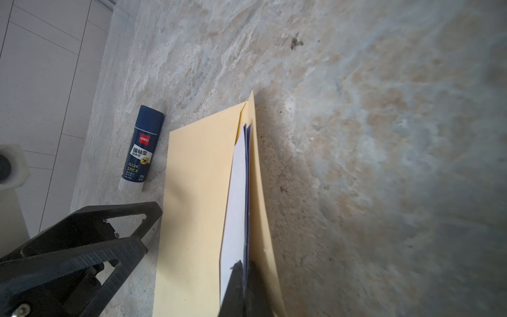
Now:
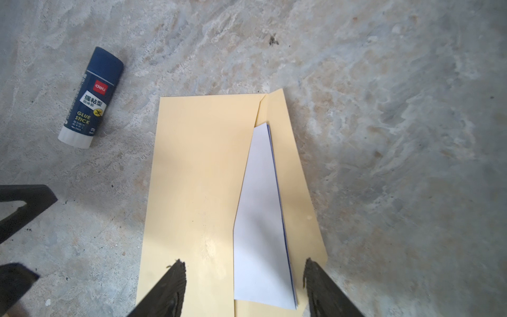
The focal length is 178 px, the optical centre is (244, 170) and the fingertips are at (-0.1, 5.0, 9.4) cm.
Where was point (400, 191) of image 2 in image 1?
out of view
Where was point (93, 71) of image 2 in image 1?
[139, 127]
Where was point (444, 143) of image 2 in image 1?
out of view
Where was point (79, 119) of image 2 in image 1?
[130, 169]
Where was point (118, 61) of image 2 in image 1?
[157, 113]
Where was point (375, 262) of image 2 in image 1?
out of view
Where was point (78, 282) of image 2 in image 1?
out of view
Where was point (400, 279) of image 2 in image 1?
out of view
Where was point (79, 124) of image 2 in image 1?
[130, 173]
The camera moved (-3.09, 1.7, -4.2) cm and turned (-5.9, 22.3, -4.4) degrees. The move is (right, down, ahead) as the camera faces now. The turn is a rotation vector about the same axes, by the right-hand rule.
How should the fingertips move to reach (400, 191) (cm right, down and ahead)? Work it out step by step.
In image 1: out of view, so can't triangulate
Estimated depth ≈ 12.4 cm
Right of the camera ≈ 10.9 cm
Down from the camera ≈ 1.3 cm
Offset = (right, down, depth) − fingertips = (10.9, 1.3, 12.4) − (-0.1, 5.0, 9.4) = (11.0, -3.7, 3.0) cm
If I closed now, would that point be between the fingertips? no
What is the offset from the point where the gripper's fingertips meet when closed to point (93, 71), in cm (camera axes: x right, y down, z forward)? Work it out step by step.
In image 1: (139, 127)
Lens distortion: small
Without the rotation = (139, 127) rotated by (5.9, -22.3, 4.4) degrees = (7, 68)
Disparity in x = 7 − 93 = -86 px
Pixels from centre = 7 − 244 = -237 px
Depth = (focal length × move right − pixels from centre × move ahead) / disparity = (178 × (-3.09) − (-237) × (-4.2)) / (-86) = (-550.02 − 995.4) / (-86) = -1545.42 / (-86) = 18.0 cm
Right of the camera ≈ -15.2 cm
Down from the camera ≈ -9.5 cm
Offset = (right, down, depth) − fingertips = (-15.2, -9.5, 18.0) − (-0.1, 5.0, 9.4) = (-15.1, -14.5, 8.6) cm
If I closed now, would that point be between the fingertips? no
